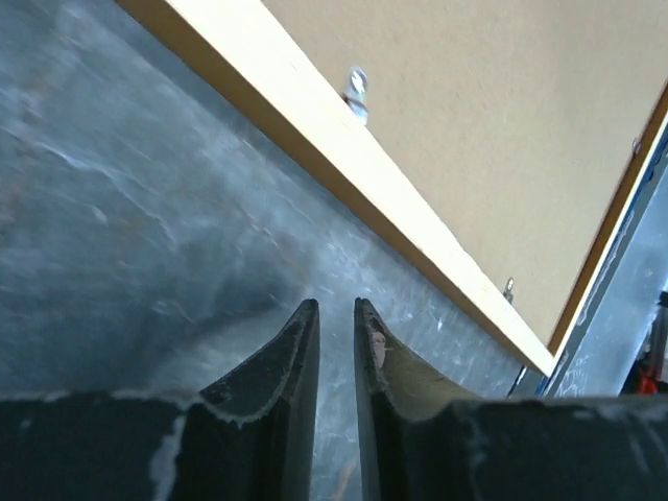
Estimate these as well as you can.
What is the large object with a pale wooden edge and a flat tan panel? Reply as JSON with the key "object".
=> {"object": "back of a wooden frame"}
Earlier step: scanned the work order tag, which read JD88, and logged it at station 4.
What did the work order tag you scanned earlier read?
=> It read JD88.
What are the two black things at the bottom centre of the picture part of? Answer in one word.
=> Gripper
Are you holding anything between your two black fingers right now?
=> No, there is nothing held between the fingers.
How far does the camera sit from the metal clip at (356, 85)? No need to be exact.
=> 136 millimeters
